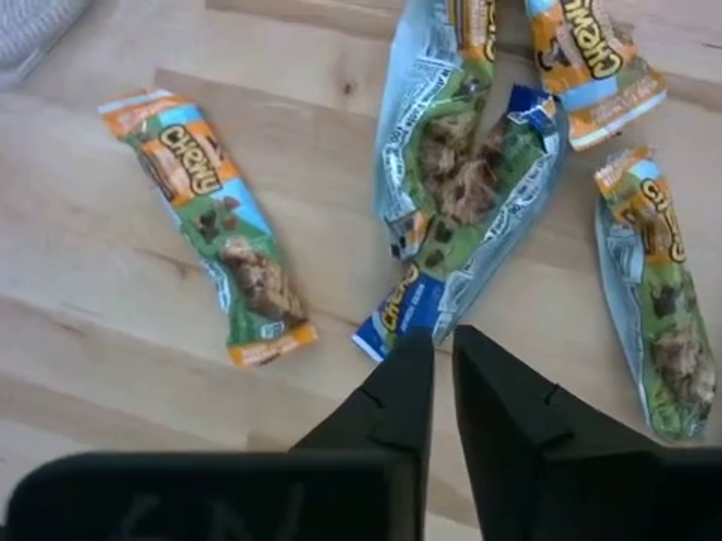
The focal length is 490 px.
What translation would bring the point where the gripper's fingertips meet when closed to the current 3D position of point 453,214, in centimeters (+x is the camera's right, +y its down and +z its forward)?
(1.6, -4.0, 8.4)

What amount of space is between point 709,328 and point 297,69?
0.212 m

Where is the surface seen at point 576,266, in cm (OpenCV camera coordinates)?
(9.3, -0.2, 20.5)

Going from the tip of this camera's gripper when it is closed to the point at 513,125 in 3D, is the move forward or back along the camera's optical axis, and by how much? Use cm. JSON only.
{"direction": "forward", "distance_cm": 7.8}

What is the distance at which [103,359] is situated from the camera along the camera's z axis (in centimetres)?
27.3

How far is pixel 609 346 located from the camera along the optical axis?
0.675 ft

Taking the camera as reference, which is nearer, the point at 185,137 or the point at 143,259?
the point at 185,137

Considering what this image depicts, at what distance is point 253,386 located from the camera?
0.824ft

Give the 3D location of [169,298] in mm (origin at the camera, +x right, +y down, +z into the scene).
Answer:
(-96, 14, 256)

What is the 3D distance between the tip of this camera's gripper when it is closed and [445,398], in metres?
0.129

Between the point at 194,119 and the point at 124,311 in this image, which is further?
the point at 124,311

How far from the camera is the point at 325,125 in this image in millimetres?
222

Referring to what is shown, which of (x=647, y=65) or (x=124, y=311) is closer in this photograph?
(x=647, y=65)

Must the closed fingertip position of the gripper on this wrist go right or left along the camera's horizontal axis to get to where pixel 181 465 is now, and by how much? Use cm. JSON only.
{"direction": "left", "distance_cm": 3.3}

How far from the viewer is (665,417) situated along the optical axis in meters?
0.187

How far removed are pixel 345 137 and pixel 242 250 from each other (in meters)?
0.068

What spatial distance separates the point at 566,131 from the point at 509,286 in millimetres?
70

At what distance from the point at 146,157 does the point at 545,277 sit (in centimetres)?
18.1

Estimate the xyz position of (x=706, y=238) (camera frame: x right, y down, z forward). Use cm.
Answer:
(14.3, -1.3, 19.0)

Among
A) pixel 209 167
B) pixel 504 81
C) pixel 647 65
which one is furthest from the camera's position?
pixel 209 167

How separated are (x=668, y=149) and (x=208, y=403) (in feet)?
0.806

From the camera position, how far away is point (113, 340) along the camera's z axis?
0.269 metres

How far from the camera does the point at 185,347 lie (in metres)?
0.258

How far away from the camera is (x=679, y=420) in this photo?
7.28 inches

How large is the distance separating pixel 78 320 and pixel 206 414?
0.085m

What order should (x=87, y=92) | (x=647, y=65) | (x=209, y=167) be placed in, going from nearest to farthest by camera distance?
(x=647, y=65), (x=209, y=167), (x=87, y=92)

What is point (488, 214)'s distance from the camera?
0.190 metres
